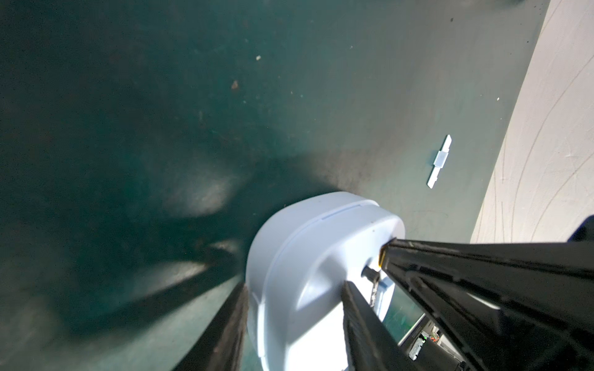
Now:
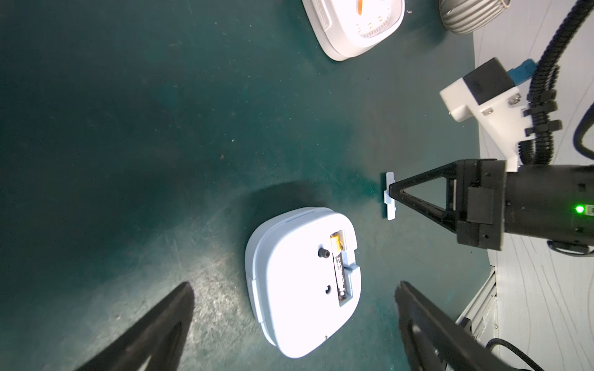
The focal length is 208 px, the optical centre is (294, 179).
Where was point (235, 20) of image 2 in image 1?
out of view
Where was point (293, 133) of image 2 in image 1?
[348, 74]
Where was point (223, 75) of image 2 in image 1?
out of view
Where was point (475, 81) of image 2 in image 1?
moved
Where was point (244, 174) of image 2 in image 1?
[267, 126]
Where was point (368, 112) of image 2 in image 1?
[436, 71]
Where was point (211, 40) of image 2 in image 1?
out of view
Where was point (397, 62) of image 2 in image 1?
[482, 10]
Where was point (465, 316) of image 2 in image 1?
hidden
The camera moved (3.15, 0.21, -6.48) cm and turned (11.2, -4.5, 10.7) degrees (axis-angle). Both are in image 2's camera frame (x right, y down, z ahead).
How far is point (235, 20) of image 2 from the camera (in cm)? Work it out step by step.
In image 1: out of view, so can't triangulate
Estimated depth ≈ 15.7 cm
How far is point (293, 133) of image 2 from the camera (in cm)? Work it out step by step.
In image 1: (348, 74)
Lens distortion: small
Corrected for the turn = (348, 74) rotated by (-11.2, 4.5, -10.7) degrees = (345, 110)
Disparity in x = 345 - 293 = 52 px
Pixels from centre = 345 - 294 = 51 px
Depth = (focal length × move right - pixels from centre × move ahead) / disparity = (208 × 3.15 - 51 × (-6.48)) / 52 = (655.2 - (-330.48)) / 52 = 985.68 / 52 = 19.0 cm
